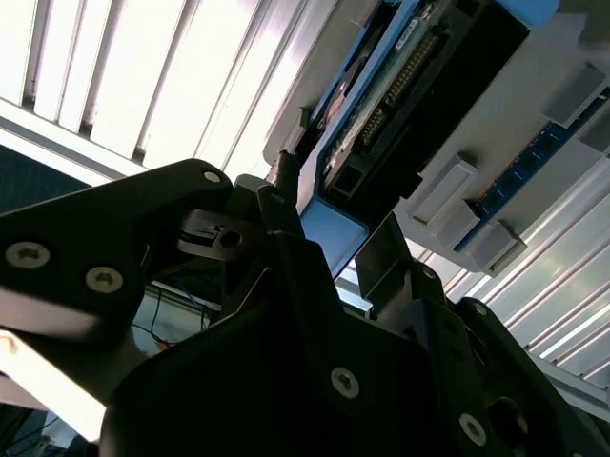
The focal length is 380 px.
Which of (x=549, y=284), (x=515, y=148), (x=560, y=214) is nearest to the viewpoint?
(x=515, y=148)

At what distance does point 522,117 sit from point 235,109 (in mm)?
192

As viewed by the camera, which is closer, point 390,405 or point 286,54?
point 390,405

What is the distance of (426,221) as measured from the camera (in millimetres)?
281

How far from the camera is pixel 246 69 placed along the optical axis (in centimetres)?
24.5

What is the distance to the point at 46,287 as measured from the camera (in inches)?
2.45

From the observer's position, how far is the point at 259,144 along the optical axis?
0.272 m

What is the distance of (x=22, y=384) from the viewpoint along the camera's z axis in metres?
0.066

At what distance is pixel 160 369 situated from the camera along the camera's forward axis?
61mm

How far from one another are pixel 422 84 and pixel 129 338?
0.094m

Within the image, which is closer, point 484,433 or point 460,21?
point 484,433

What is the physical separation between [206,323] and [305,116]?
1.167 metres

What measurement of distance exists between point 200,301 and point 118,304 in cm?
113.4

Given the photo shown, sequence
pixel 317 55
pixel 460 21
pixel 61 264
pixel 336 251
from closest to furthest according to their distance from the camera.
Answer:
pixel 61 264 < pixel 460 21 < pixel 336 251 < pixel 317 55

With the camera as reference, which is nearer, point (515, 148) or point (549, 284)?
point (515, 148)

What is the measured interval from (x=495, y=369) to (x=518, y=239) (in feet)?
0.673

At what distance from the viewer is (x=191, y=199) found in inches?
3.92

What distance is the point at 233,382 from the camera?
0.065 metres

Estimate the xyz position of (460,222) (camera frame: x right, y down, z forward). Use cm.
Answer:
(11.4, -0.2, 27.3)

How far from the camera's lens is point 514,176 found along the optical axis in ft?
0.835

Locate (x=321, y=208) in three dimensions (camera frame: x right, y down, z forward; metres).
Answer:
(0.006, -0.006, 0.121)

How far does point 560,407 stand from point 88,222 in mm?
117

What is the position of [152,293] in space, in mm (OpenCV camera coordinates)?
(-504, 228, 1256)
